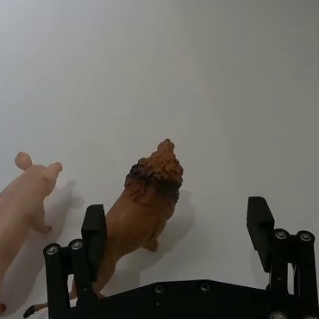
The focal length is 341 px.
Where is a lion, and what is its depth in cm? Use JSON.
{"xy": [143, 211], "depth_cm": 18.6}
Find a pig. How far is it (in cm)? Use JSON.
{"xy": [0, 241], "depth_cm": 18.1}
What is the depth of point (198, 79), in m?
0.352
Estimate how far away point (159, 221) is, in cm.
19.4
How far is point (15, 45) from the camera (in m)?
0.378
